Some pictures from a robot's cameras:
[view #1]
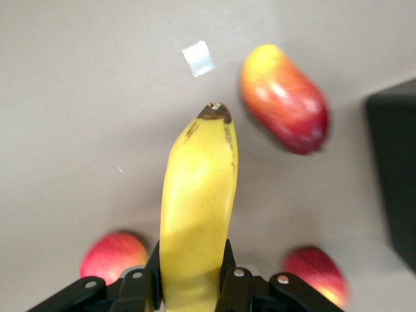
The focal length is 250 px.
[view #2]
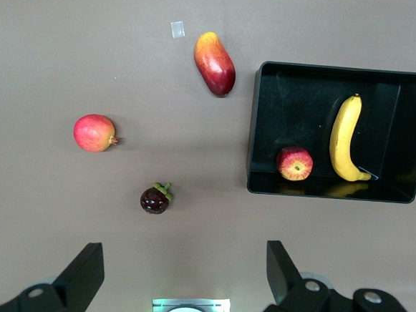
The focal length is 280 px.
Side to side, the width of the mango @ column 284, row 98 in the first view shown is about 2.4 inches.
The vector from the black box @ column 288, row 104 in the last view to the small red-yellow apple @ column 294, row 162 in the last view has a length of 4.9 inches.
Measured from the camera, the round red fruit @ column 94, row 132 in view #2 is 21.2 inches away.
